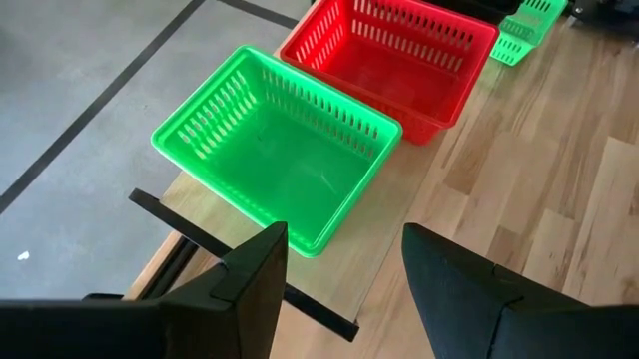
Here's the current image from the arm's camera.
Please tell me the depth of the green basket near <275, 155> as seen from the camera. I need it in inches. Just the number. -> 11.6
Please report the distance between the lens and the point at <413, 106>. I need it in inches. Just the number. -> 12.3
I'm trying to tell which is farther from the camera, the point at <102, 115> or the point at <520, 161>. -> point at <102, 115>
